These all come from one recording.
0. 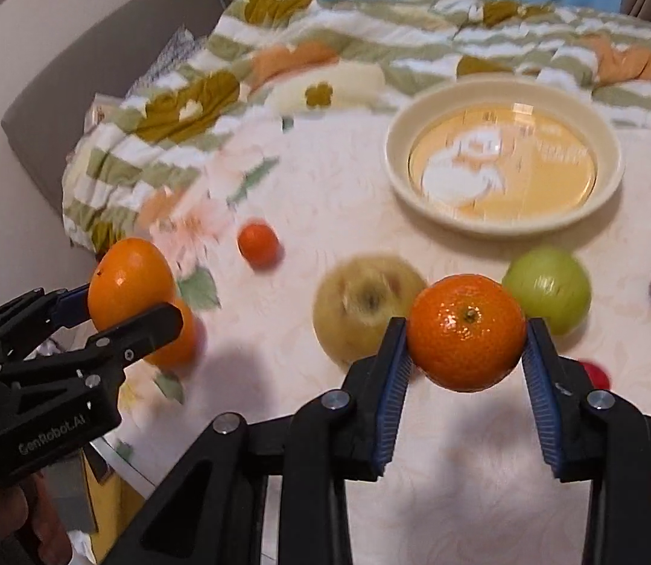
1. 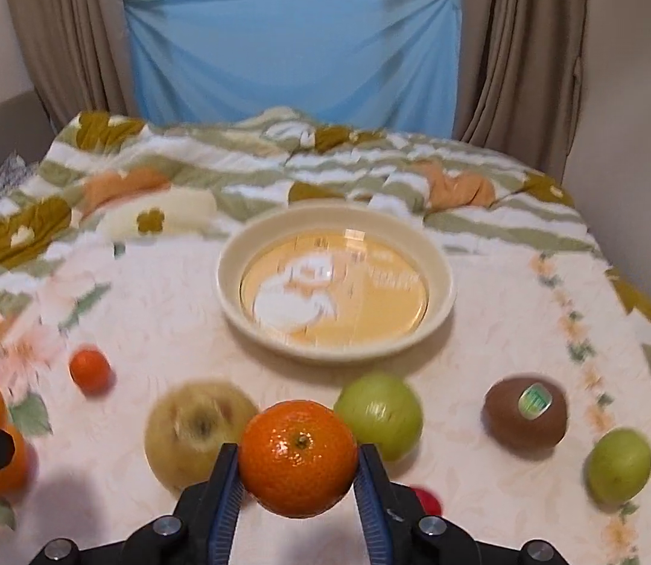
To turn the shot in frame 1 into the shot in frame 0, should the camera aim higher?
no
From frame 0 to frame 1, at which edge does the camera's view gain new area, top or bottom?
top
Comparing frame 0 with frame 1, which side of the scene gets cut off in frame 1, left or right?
left
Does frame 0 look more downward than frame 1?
yes
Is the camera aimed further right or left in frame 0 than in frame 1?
left
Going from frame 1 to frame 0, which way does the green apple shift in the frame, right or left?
right
